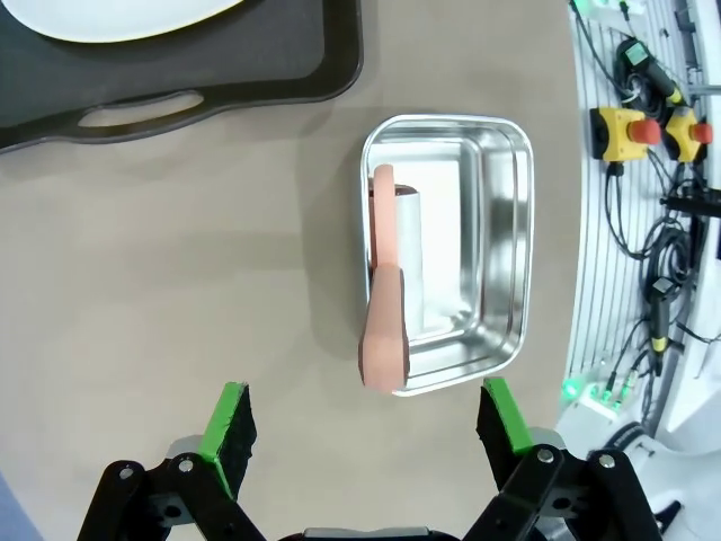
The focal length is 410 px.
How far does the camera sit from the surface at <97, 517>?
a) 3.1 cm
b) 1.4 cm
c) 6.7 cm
c)

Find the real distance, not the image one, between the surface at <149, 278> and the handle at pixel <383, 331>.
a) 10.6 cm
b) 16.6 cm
b)

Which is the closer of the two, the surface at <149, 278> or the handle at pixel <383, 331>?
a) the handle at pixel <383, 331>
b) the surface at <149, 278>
a)

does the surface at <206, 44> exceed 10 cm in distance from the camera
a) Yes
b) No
a)

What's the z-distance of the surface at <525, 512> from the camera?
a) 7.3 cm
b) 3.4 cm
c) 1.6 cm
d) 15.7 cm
a)

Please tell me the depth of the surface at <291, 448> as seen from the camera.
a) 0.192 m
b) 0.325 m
b)

